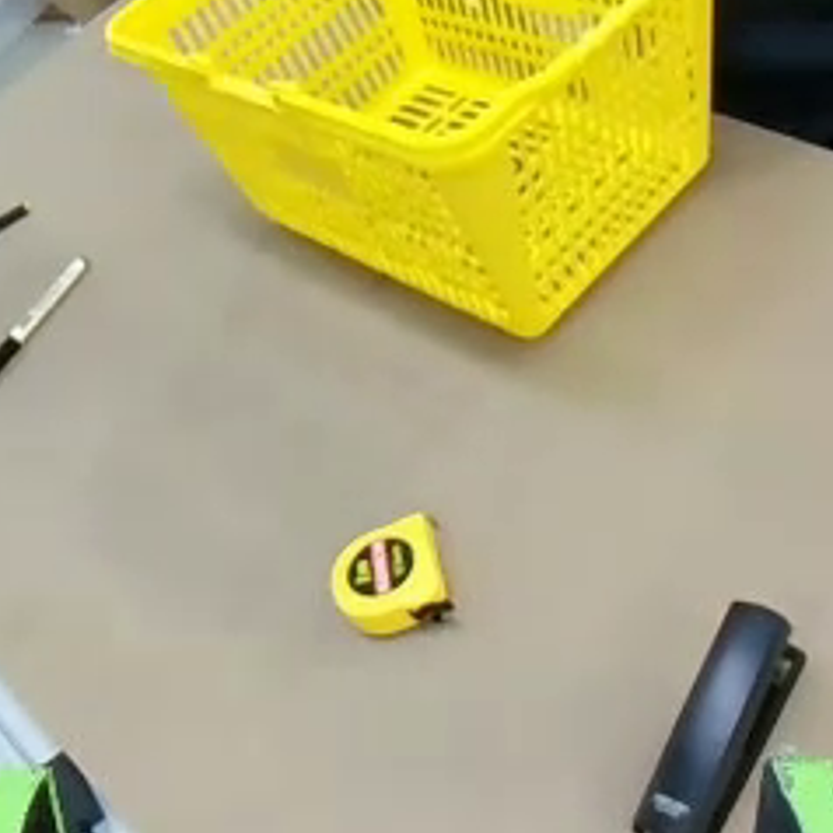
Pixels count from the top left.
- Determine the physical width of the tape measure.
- 5.9 cm.
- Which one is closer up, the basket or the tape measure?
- The tape measure.
